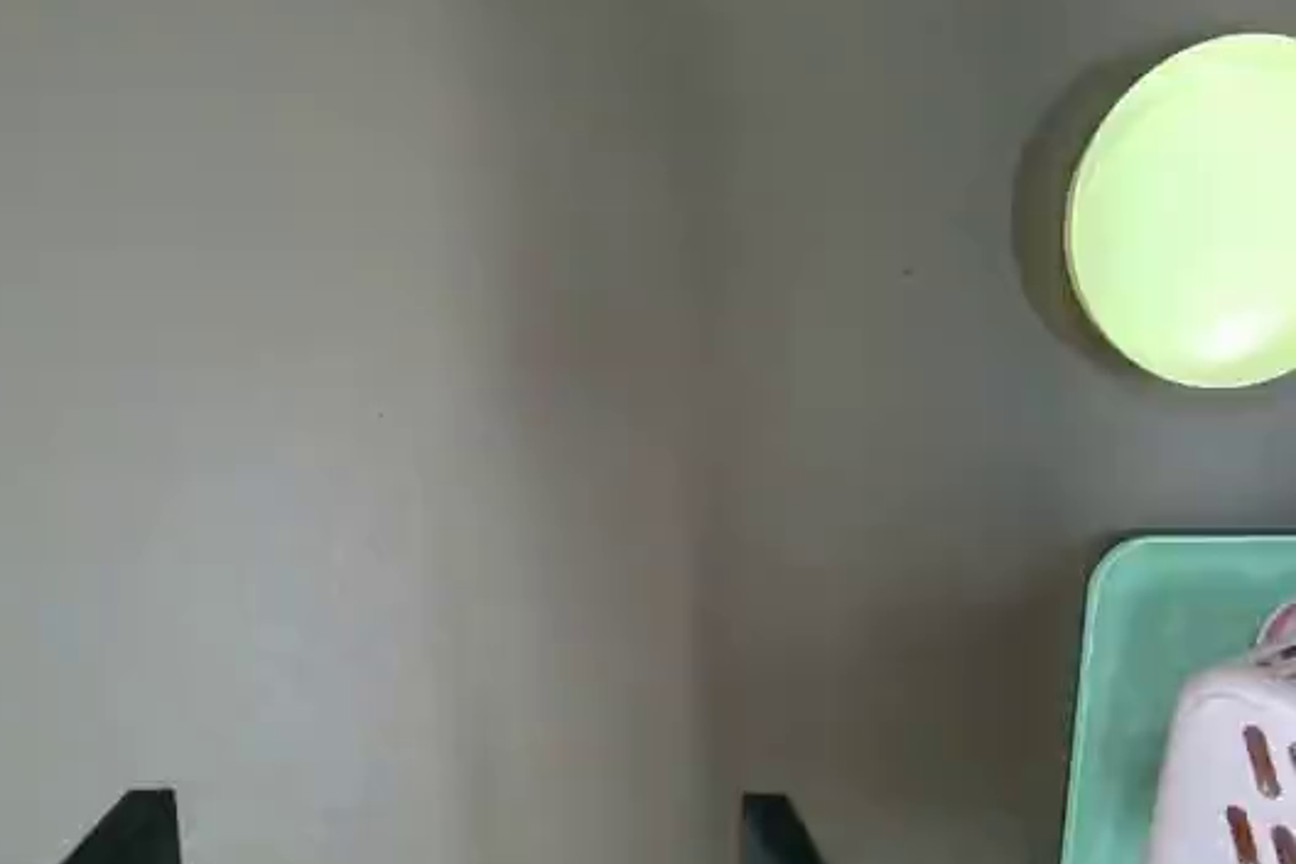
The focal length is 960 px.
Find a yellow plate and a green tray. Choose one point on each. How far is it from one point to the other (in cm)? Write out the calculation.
Yellow plate: at (1184, 185), depth ≈ 52.2 cm
Green tray: at (1179, 602), depth ≈ 55.6 cm
Difference in the image plane ≈ 23.6 cm
Depth difference = 55.6 − 52.2 = 3.4 cm
Total distance = √(difference in the image plane² + depth difference²) = √(23.6² + 3.4²) = 23.8 cm
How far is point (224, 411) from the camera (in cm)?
51.8
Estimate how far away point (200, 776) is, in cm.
54.6
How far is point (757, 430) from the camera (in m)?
0.533
